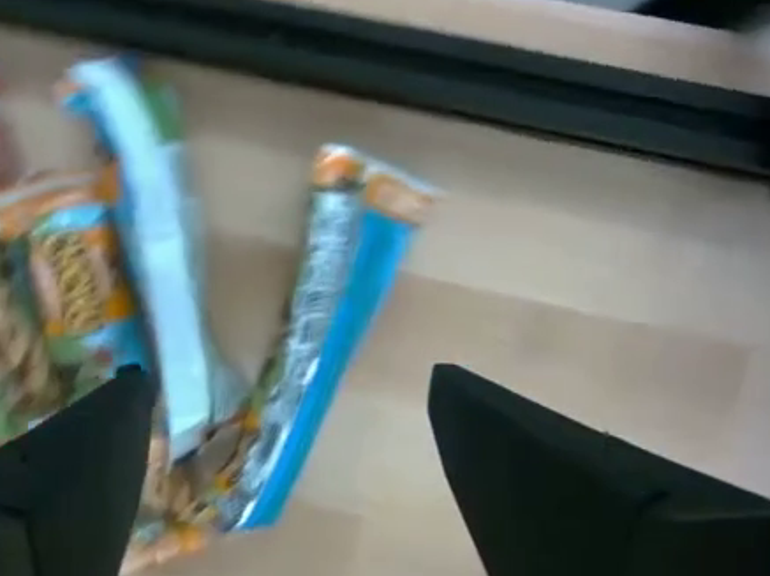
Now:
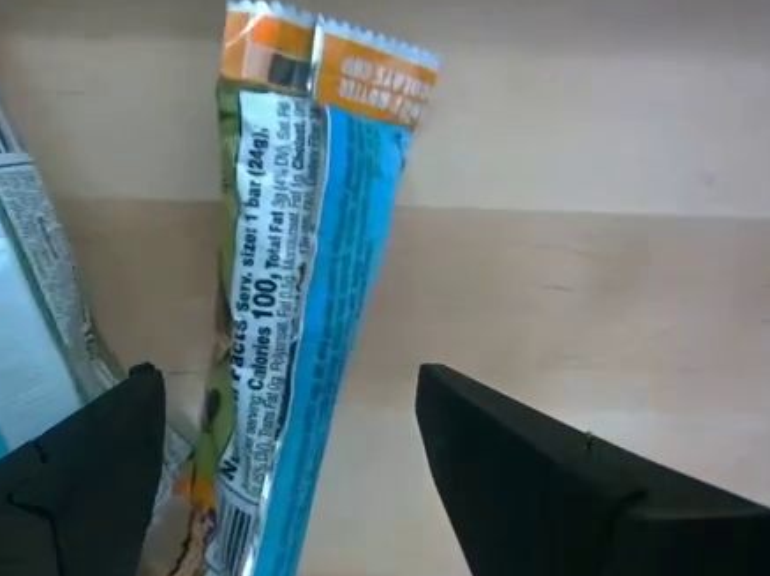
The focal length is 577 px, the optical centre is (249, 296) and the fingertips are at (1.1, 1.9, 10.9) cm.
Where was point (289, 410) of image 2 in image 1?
[317, 369]
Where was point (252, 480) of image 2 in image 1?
[287, 407]
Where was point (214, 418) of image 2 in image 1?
[267, 374]
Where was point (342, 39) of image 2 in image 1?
[382, 174]
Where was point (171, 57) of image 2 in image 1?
[277, 160]
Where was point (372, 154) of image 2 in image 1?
[389, 236]
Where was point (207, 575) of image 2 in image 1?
[248, 463]
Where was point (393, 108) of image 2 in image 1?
[406, 214]
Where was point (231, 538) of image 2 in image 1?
[267, 441]
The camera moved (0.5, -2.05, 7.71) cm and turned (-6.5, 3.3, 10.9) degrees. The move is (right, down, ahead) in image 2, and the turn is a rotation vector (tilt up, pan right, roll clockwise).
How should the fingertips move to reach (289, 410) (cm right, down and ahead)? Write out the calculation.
Match in image 1: (317, 369)
Lens distortion: small
With the camera's turn undone = (317, 369) rotated by (6.5, -3.3, -10.9) degrees = (290, 292)
Shift in y = 292 - 410 = -118 px
Pixels from centre = 292 - 296 = -4 px
Depth = (focal length × move down - pixels from centre × move ahead) / shift = (577 × (-2.05) - (-4) × 7.71) / (-118) = (-1182.85 - (-30.84)) / (-118) = -1152.01 / (-118) = 9.8 cm
Right of the camera = (x - centre x) × depth / focal length = (289 - 249) × 9.8 / 577 = 0.7 cm
Down from the camera = (y - centre y) × depth / focal length = (410 - 296) × 9.8 / 577 = 1.9 cm
From the fingertips = (right, down, depth) - fingertips = (0.7, 1.9, 9.8) - (1.1, 1.9, 10.9) = (-0.4, 0.0, -1.1) cm
Between the fingers? yes
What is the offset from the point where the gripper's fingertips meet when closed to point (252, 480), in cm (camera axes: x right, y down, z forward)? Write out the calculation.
Match in image 1: (287, 407)
Lens distortion: small
With the camera's turn undone = (287, 407) rotated by (6.5, -3.3, -10.9) degrees = (267, 335)
Shift in y = 335 - 480 = -145 px
Pixels from centre = 335 - 296 = 39 px
Depth = (focal length × move down - pixels from centre × move ahead) / shift = (577 × (-2.05) - 39 × 7.71) / (-145) = (-1182.85 - 300.69) / (-145) = -1483.54 / (-145) = 10.2 cm
Right of the camera = (x - centre x) × depth / focal length = (252 - 249) × 10.2 / 577 = 0.1 cm
Down from the camera = (y - centre y) × depth / focal length = (480 - 296) × 10.2 / 577 = 3.3 cm
From the fingertips = (right, down, depth) - fingertips = (0.1, 3.3, 10.2) - (1.1, 1.9, 10.9) = (-1.0, 1.4, -0.7) cm
Between the fingers? maybe
